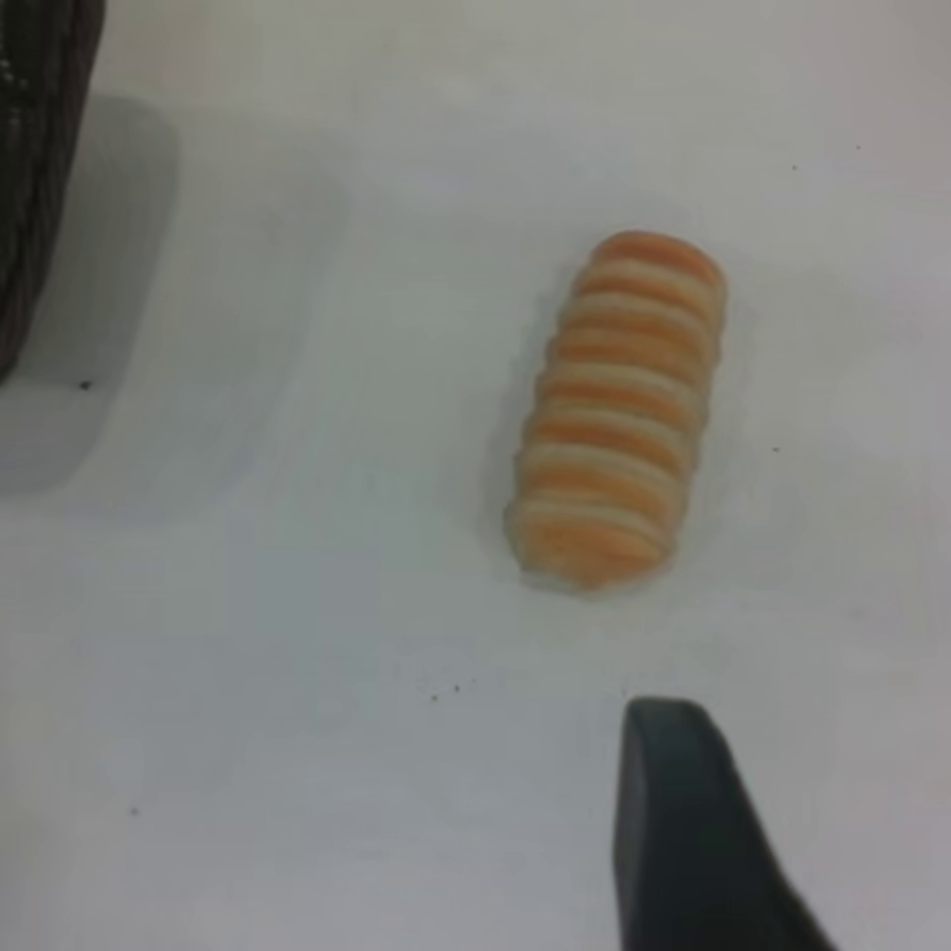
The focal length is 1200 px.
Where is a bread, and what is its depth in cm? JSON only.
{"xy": [607, 456], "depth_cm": 42.9}
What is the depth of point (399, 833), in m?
0.419
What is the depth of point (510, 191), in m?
0.531
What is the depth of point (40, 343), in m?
0.510
